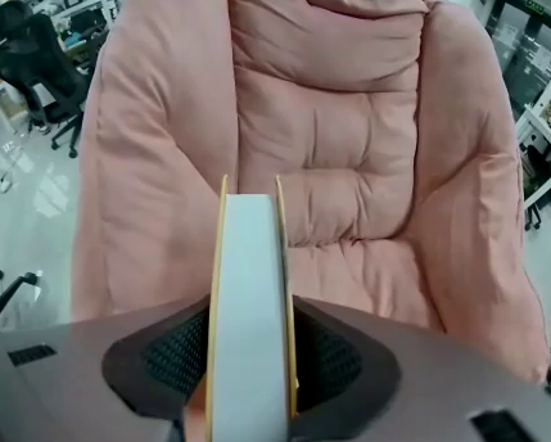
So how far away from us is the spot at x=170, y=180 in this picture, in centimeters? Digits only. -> 16.0
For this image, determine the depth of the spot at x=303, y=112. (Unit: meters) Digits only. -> 0.276
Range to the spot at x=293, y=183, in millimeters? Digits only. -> 320
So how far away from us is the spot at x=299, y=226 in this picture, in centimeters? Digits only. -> 33.8
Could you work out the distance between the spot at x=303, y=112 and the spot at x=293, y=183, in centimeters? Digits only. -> 11.6
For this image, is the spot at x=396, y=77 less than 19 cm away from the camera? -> no
